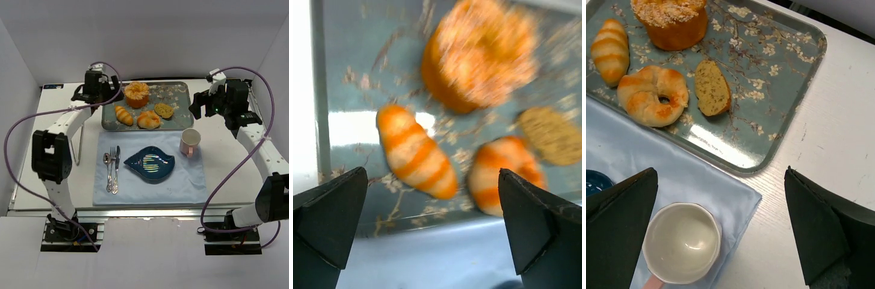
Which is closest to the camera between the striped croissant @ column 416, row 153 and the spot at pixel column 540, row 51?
the striped croissant @ column 416, row 153
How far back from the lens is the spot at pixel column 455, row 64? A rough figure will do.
about 0.23 m
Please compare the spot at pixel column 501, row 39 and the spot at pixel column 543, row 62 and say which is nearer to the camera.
the spot at pixel column 501, row 39
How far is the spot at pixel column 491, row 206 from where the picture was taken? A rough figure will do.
about 0.28 m
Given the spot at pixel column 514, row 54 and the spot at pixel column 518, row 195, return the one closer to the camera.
the spot at pixel column 518, row 195
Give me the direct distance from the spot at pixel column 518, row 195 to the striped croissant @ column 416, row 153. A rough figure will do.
about 0.16 m
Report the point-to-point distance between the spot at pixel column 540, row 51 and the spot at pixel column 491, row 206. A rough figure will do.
about 0.25 m
